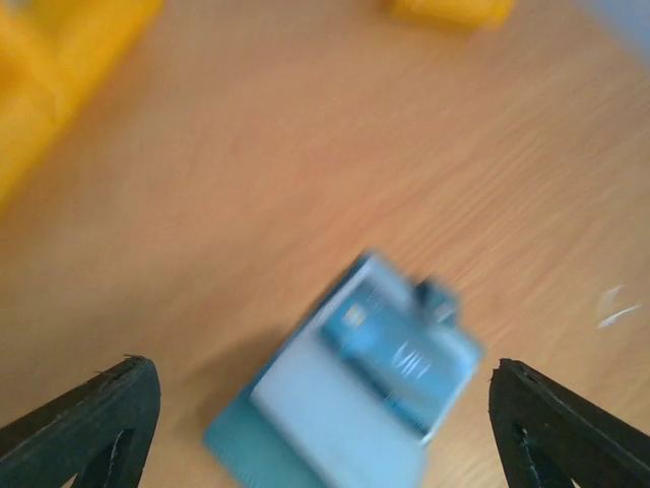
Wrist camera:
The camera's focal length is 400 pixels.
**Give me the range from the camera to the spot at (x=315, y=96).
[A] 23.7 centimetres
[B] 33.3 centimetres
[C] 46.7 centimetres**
[B] 33.3 centimetres

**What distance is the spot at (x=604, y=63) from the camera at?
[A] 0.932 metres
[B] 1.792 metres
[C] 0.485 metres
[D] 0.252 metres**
[C] 0.485 metres

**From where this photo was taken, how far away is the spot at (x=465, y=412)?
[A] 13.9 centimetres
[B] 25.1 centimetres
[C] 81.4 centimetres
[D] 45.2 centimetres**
[B] 25.1 centimetres

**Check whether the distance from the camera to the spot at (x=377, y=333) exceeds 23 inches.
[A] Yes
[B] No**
[B] No

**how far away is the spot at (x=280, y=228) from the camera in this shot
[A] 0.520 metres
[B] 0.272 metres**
[B] 0.272 metres

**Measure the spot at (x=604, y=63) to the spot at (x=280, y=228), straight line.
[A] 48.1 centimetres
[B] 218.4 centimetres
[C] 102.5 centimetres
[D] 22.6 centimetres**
[A] 48.1 centimetres

